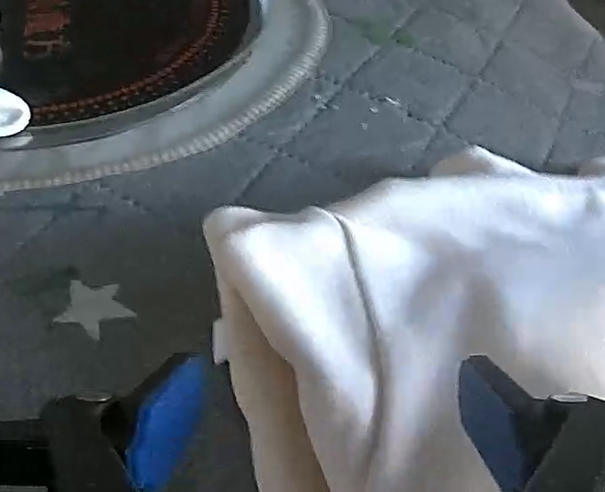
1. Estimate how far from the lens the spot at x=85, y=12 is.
About 32.9cm.
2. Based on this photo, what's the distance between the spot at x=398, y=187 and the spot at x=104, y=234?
Estimated: 10.6cm.
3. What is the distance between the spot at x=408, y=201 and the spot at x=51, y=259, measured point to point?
It's about 12.6cm.
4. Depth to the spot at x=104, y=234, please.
Roughly 23.2cm.
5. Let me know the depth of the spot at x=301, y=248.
20.1cm, roughly.
